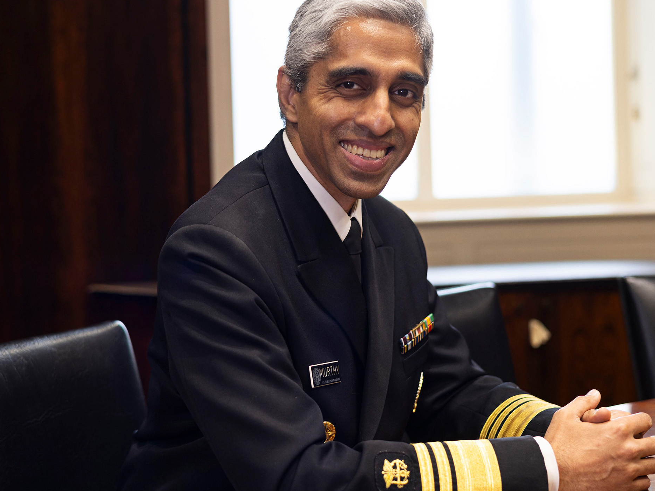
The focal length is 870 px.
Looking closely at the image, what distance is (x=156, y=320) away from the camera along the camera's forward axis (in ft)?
4.07

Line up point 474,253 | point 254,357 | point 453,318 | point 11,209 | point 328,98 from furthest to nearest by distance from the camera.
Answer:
point 474,253 > point 11,209 > point 453,318 > point 328,98 > point 254,357

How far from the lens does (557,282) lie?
9.60 ft

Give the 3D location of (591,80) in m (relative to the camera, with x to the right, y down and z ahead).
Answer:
(1.25, -0.78, 4.20)

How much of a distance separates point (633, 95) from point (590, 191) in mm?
485

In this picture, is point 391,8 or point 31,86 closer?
point 391,8

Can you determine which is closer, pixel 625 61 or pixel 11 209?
pixel 11 209

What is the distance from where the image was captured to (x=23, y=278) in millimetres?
3051

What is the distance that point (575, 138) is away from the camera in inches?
166

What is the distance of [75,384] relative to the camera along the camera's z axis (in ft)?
4.46

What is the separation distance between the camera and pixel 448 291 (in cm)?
186

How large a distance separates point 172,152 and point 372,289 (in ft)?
7.63

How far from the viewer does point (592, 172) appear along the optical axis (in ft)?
13.9

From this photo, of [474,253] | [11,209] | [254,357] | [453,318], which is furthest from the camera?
[474,253]

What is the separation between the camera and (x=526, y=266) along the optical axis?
11.2 ft

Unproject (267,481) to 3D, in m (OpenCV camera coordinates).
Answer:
(-0.07, 0.28, 1.01)

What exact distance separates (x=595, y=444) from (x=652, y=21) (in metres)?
3.40

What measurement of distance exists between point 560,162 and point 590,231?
53 cm

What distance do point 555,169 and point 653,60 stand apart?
2.10 feet

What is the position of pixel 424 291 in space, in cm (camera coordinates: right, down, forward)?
(17, 8, 149)

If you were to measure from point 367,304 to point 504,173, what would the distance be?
3.04 metres

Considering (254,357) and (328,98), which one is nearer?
(254,357)

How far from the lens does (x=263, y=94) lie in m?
4.00
